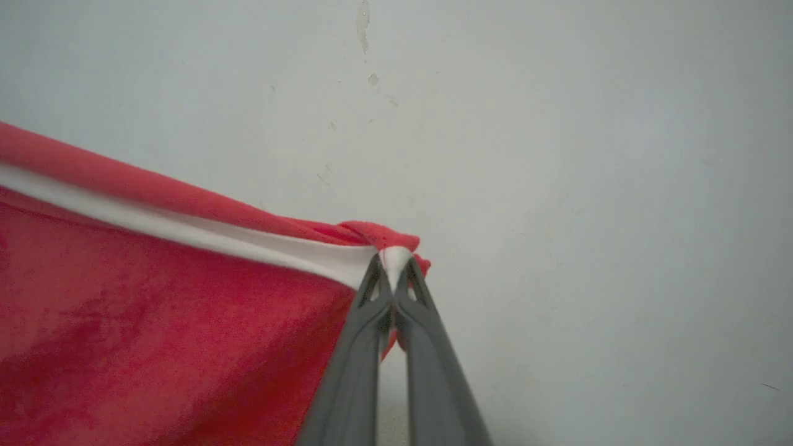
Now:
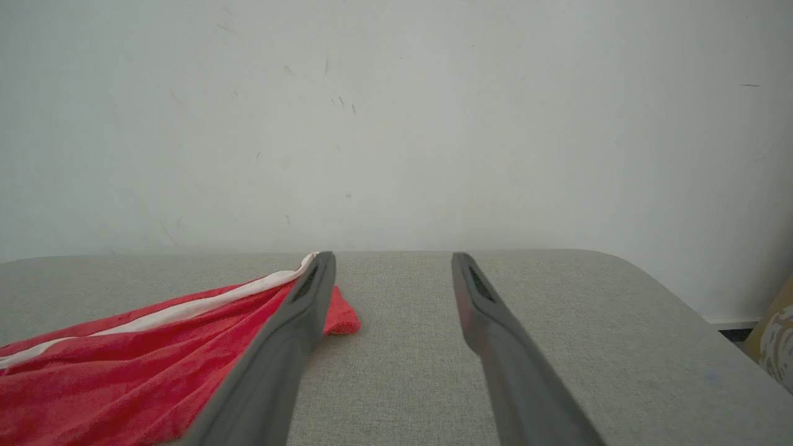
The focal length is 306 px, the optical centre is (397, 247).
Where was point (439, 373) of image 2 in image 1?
out of view
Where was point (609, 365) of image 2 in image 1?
out of view
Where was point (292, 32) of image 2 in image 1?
[396, 214]
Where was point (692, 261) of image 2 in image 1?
out of view
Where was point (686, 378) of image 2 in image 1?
out of view
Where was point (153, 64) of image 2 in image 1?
[277, 199]
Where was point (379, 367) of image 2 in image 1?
out of view
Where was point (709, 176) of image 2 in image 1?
out of view
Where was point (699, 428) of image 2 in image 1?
out of view
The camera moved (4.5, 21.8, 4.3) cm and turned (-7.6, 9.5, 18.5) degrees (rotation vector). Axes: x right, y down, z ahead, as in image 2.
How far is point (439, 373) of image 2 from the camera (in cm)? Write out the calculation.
Same point in image 1: out of view, so can't triangulate
Depth ≈ 26.0 cm
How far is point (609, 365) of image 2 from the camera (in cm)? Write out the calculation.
Same point in image 1: out of view, so can't triangulate
Depth ≈ 25.7 cm
